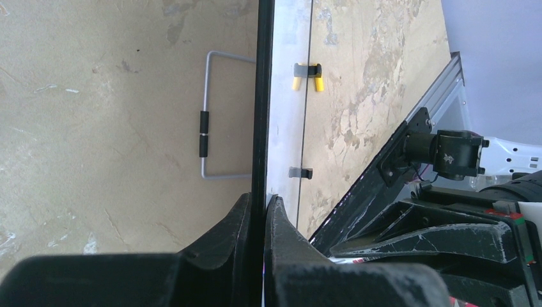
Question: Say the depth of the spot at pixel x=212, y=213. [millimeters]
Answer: 356 mm

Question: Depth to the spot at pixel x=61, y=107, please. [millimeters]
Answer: 248 mm

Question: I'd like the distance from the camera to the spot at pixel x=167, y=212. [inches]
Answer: 12.7 in

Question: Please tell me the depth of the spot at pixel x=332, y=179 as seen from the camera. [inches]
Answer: 19.0 in

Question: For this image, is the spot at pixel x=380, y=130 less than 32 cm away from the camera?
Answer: no

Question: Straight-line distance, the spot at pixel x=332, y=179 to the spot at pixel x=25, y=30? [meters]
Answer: 0.426 m

